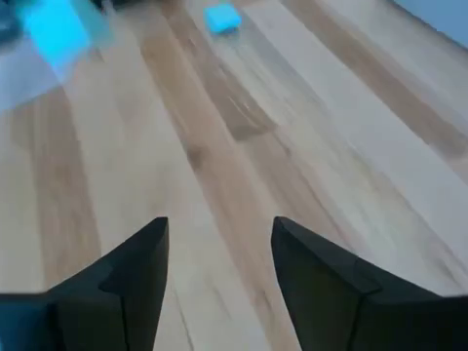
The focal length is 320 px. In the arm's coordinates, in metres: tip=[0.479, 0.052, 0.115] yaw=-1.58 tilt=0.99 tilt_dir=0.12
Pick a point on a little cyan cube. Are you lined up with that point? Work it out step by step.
Little cyan cube: pixel (222, 19)
Going straight down, the gripper lands at: (243, 307)
Gap right in the image ≈ 0.006 m (measured parallel to the ground, though from here the point appears left of the landing spot)
Gap up in the image ≈ 0.276 m
Image right, in the arm's axes = (cos(yaw), sin(yaw)) = (cos(-1.58), sin(-1.58)) = (-0.009, -1.000)
Image up, in the arm's axes = (-sin(yaw), cos(yaw)) = (1.000, -0.009)
Move = gap right × image right + gap up × image up = 0.006 × (-0.009, -1.000) + 0.276 × (1.000, -0.009) = (0.276, -0.008) m
Goal = tip + move = (0.479, 0.052) + (0.276, -0.008) = (0.755, 0.044) m
Length of the move = √(0.276² + (-0.008)²) = 0.276 m
Lined up (within 0.02 m)? 0.276 ≥ 0.02, so no
